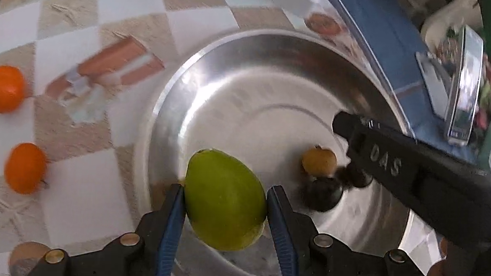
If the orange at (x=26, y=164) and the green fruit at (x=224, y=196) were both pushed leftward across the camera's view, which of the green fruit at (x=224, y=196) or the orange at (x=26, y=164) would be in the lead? The orange.
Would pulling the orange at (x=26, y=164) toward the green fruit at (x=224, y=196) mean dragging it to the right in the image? Yes.
